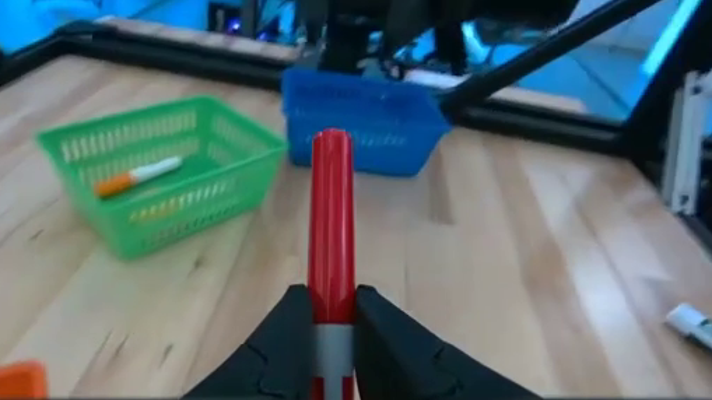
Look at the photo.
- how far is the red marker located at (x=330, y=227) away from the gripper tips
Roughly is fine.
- 2 centimeters
